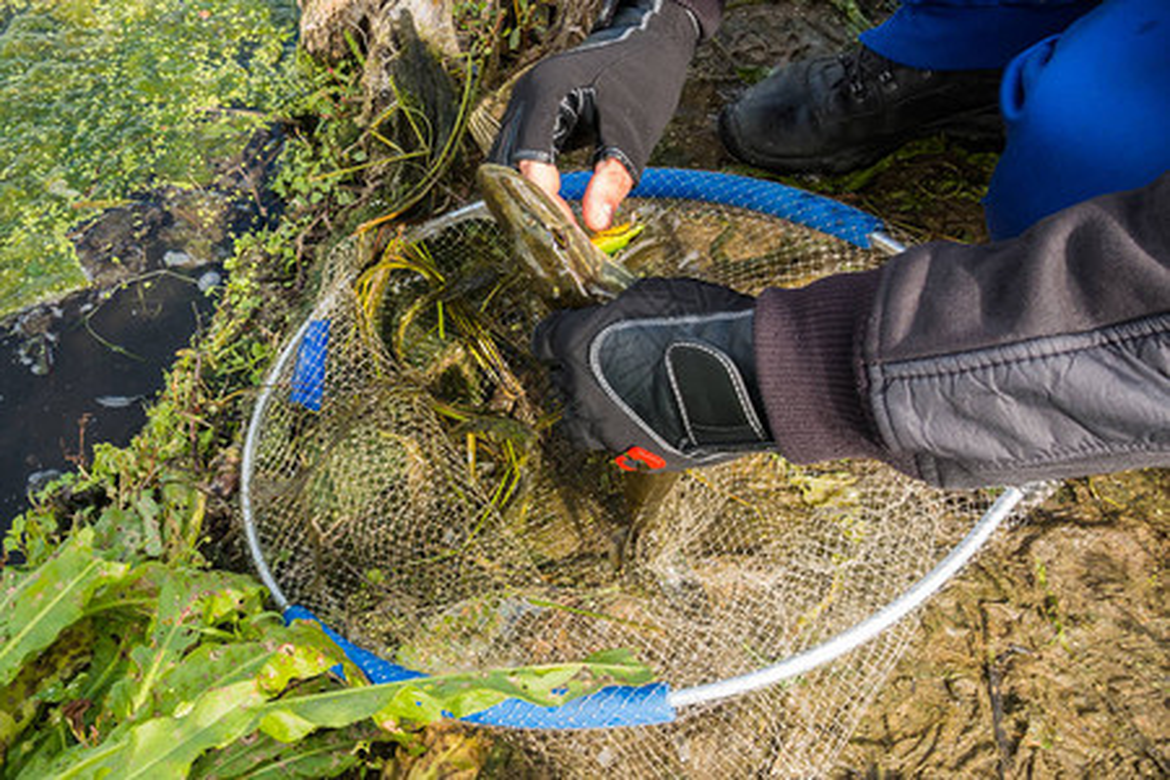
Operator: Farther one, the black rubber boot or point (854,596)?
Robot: The black rubber boot.
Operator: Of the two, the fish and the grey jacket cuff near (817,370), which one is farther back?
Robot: The fish.
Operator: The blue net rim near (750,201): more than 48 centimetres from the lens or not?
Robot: Yes.
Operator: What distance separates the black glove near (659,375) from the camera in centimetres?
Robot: About 54.7 centimetres.
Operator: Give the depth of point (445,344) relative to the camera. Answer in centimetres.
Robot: About 74.3 centimetres.
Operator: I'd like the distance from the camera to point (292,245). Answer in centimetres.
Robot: About 88.9 centimetres.
